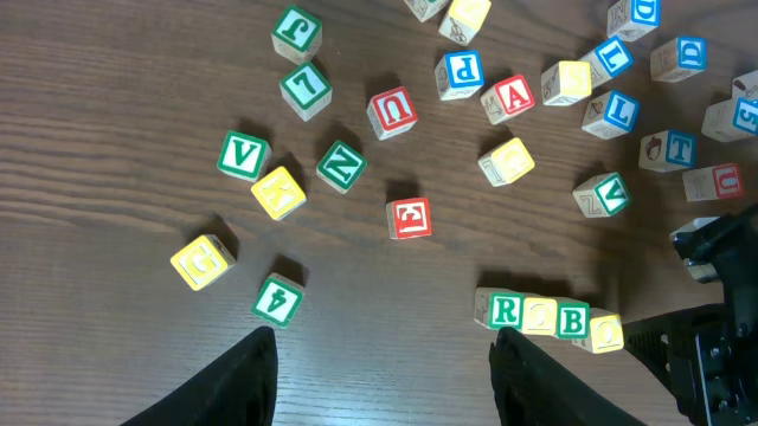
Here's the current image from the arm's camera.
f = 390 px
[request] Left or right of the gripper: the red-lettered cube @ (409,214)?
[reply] right
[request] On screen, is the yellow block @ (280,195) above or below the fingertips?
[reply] above
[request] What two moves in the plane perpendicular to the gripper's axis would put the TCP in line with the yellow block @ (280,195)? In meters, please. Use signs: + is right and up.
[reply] [-0.077, -0.044]
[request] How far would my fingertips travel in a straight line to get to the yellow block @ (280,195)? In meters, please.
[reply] 0.215
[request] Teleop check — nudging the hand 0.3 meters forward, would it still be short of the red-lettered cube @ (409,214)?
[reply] no
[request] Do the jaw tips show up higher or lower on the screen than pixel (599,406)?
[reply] higher
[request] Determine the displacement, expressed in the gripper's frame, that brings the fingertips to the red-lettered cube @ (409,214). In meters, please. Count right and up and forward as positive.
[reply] [0.022, -0.063, 0.203]
